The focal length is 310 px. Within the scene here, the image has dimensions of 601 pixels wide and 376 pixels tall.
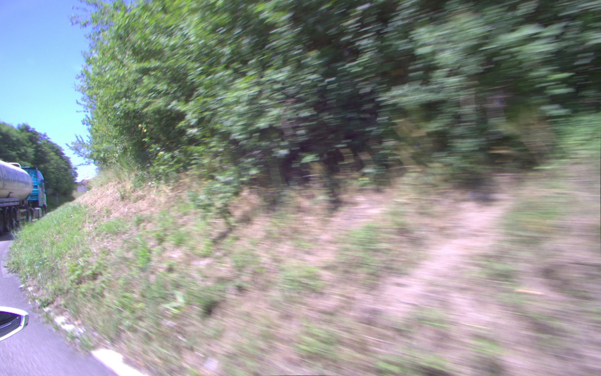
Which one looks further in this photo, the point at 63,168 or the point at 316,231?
the point at 63,168

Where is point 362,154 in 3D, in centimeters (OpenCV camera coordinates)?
(77, -46, 380)

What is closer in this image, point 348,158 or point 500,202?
point 500,202

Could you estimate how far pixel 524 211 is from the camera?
2.09 meters

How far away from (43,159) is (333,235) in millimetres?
64401

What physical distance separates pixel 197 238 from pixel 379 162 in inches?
93.1

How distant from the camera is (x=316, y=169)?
3.43 m

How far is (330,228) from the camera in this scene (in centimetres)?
312

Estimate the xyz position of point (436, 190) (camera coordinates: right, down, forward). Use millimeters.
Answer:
(1288, -29, 2917)

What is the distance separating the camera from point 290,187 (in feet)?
12.0

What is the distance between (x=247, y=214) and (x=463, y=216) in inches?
97.8

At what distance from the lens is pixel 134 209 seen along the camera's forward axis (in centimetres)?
657

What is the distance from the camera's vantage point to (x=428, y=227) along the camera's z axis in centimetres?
248

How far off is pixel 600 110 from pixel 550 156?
0.91 metres

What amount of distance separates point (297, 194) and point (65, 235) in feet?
21.9

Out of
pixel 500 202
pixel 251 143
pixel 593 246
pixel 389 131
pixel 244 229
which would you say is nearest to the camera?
pixel 593 246

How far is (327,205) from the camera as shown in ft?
11.0

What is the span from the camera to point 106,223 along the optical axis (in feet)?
21.7

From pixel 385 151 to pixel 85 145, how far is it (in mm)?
17903

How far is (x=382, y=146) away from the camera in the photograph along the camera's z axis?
3.53 metres

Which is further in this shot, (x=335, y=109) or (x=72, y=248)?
(x=72, y=248)

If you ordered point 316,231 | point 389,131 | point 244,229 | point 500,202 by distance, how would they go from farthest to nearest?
1. point 244,229
2. point 389,131
3. point 316,231
4. point 500,202

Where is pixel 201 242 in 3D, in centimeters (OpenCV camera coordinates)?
(-123, 57, 379)
